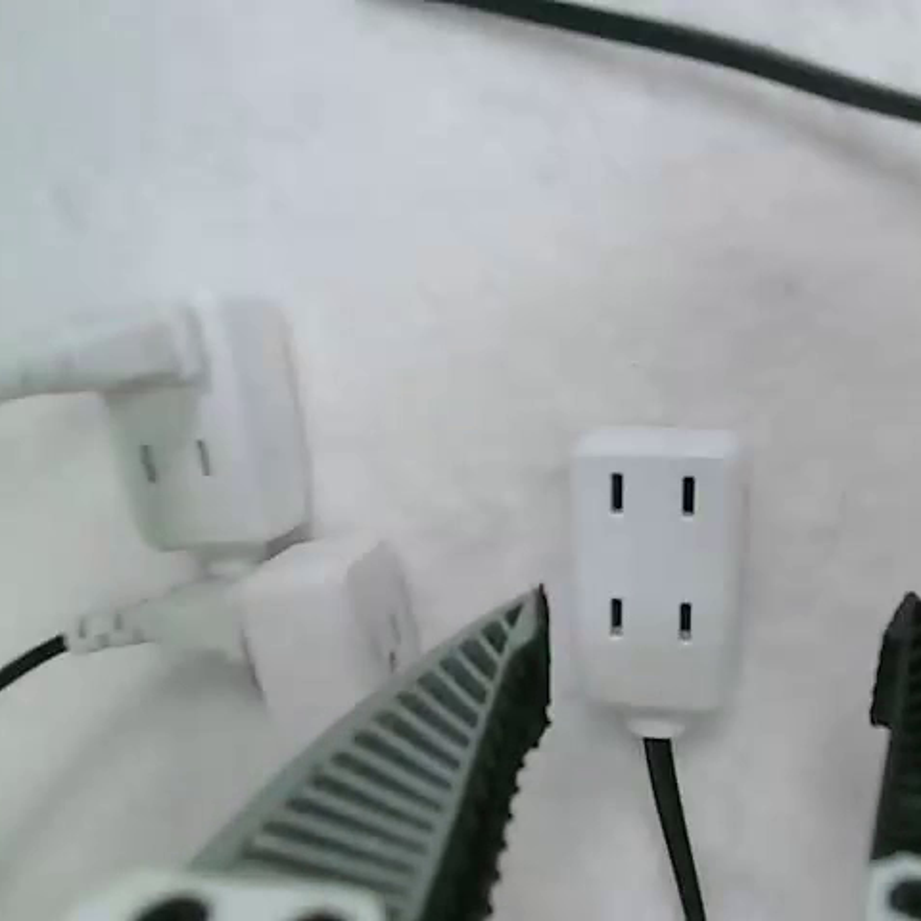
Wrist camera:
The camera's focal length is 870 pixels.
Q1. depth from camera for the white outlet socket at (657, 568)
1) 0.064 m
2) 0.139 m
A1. 2

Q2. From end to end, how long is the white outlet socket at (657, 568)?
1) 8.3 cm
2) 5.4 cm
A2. 2

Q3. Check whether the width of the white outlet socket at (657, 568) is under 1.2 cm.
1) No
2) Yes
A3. 1

